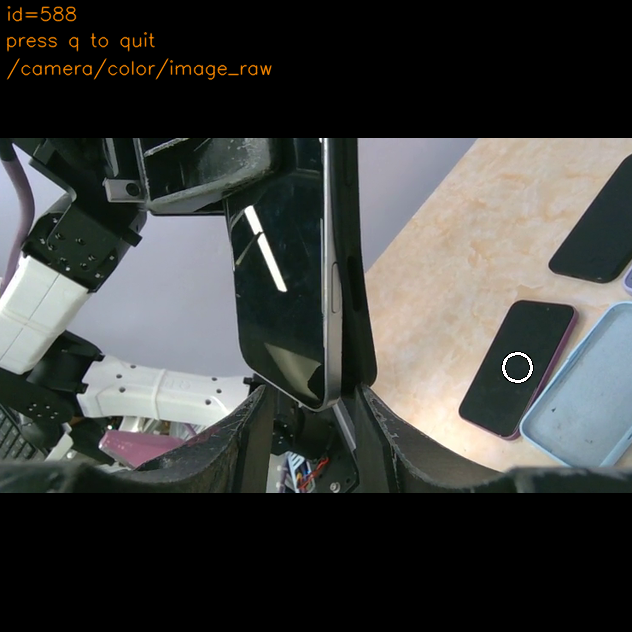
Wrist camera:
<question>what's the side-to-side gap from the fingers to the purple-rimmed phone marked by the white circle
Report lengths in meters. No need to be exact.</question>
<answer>From here, 0.20 meters right.</answer>
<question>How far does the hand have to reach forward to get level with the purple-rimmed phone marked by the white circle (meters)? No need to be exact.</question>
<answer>0.14 meters ahead.</answer>
